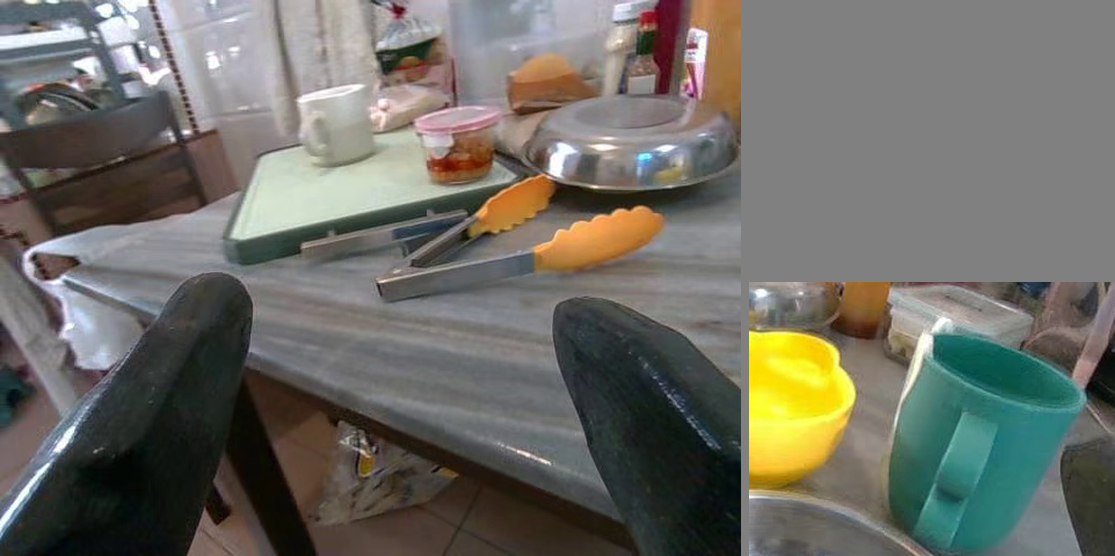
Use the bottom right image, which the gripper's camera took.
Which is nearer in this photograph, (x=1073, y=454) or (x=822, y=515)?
(x=1073, y=454)

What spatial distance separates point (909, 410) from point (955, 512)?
53 millimetres

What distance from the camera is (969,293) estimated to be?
52.5cm

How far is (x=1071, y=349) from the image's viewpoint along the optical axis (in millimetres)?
522

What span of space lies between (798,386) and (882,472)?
0.232ft

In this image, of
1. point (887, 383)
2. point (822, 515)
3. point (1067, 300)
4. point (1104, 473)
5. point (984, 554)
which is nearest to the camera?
point (1104, 473)

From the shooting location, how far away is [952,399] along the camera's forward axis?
0.214 m

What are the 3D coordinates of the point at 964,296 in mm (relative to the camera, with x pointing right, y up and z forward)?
(31, 124, 508)

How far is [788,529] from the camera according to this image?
19.0 cm

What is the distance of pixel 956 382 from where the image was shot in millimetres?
212

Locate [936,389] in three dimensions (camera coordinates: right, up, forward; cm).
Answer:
(0.1, 1.3, 22.0)

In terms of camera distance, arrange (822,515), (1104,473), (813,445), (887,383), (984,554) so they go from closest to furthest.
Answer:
(1104,473) → (822,515) → (813,445) → (984,554) → (887,383)

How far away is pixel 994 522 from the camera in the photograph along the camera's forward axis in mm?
232

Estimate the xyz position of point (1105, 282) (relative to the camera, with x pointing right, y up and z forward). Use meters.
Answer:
(0.161, 0.128, 0.491)

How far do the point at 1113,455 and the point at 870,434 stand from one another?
0.813 ft

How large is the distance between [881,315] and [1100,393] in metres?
0.246

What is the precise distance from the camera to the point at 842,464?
0.284m

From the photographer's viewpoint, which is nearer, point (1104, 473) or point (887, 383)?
point (1104, 473)

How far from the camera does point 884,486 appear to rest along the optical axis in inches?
10.68

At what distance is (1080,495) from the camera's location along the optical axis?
0.316 feet

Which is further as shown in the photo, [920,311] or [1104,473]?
[920,311]

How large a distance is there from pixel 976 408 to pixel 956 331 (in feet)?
0.737
